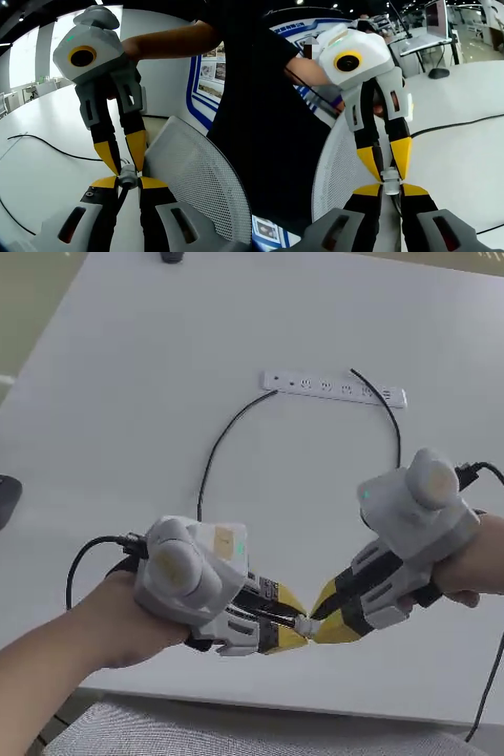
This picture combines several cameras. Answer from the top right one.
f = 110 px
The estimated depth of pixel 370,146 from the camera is 4.9 inches.
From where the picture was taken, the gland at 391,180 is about 4.3 inches away.
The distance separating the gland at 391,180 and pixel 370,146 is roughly 1.8 inches.
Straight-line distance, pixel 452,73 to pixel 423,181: 18.2 inches.
